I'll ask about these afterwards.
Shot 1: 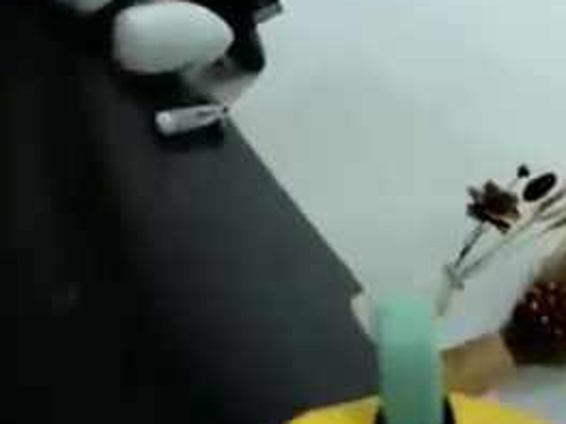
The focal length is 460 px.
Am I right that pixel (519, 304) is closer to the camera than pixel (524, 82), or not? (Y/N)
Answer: Y
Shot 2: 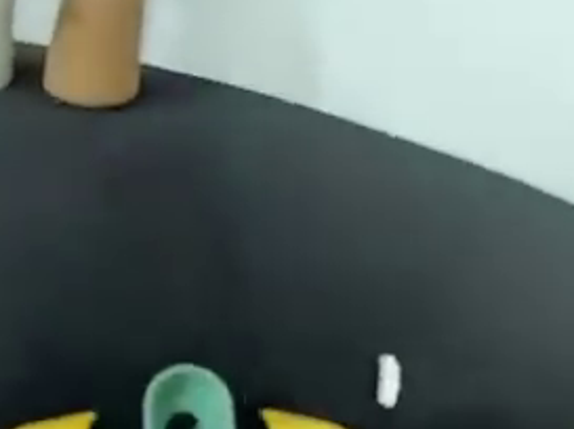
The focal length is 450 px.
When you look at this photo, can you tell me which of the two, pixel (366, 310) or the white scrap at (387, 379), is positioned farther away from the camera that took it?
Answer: pixel (366, 310)
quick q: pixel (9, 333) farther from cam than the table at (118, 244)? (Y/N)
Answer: N
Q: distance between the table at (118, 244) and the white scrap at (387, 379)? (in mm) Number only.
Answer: 157
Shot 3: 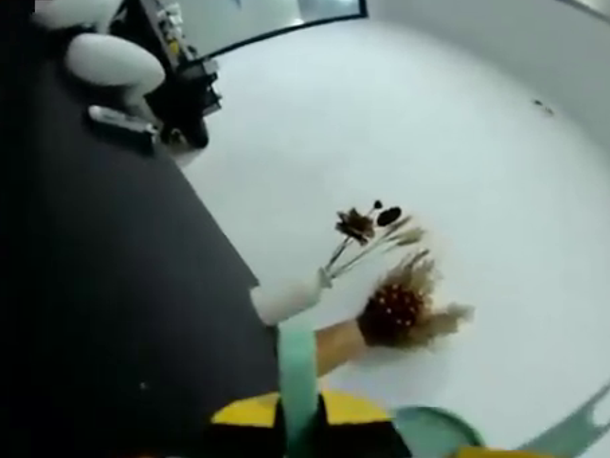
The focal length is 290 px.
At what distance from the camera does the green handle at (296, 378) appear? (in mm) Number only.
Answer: 84
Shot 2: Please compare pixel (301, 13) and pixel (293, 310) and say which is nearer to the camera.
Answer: pixel (293, 310)
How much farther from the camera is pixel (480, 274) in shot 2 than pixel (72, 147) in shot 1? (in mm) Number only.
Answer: 178
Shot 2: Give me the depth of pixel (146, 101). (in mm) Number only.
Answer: 378
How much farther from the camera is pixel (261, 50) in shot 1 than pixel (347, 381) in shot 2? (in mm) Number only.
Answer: 941
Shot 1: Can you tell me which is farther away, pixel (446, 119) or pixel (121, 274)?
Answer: pixel (446, 119)
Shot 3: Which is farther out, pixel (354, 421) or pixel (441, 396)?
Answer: pixel (441, 396)
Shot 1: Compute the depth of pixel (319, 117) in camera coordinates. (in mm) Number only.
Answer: 995
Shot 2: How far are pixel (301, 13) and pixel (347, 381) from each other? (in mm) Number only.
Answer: 384
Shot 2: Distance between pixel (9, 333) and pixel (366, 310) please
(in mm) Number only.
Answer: 189
